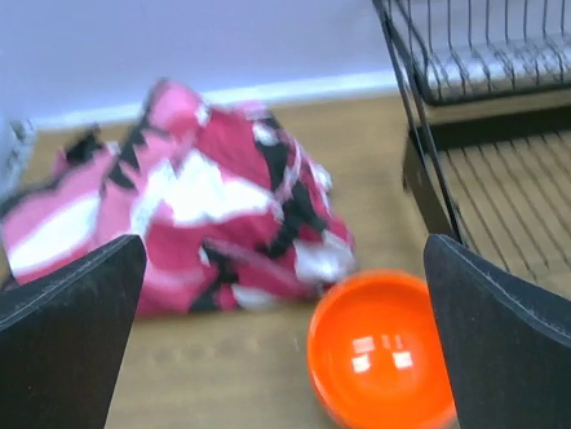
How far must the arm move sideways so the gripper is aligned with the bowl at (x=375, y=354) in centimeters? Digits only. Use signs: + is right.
5.9
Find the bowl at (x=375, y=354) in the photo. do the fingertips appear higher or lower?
higher
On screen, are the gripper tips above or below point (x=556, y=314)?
above
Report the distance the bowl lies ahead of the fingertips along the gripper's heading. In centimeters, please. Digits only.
5.8
